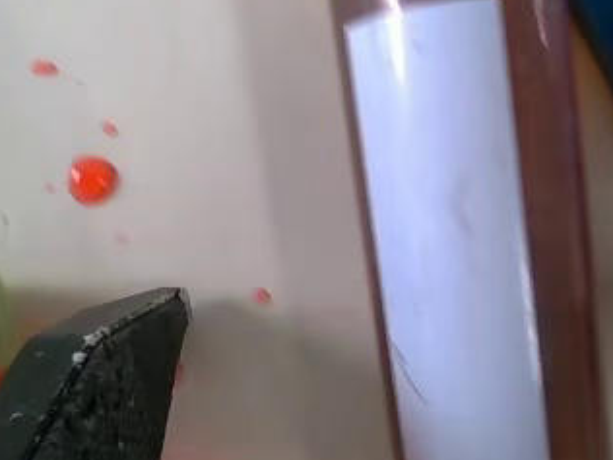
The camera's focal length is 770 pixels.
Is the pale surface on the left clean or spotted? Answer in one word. Spotted
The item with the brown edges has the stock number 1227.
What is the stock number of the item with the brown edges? 1227
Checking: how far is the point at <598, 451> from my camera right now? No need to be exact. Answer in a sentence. Along the camera's viewing axis, the point at <598, 451> is 9 cm out.
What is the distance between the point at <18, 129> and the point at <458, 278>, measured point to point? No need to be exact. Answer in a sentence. The direct distance between the point at <18, 129> and the point at <458, 278> works out to 7 cm.
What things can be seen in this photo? A pale surface with red spots, a long white object with dark red-brown edges, and a black gripper finger.
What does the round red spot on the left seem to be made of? It looks like a drop of red liquid.
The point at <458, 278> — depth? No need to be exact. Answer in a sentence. From the lens, the point at <458, 278> is about 8 cm away.
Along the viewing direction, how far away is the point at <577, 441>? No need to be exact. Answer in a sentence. Relative to the camera, the point at <577, 441> sits at a depth of 9 cm.
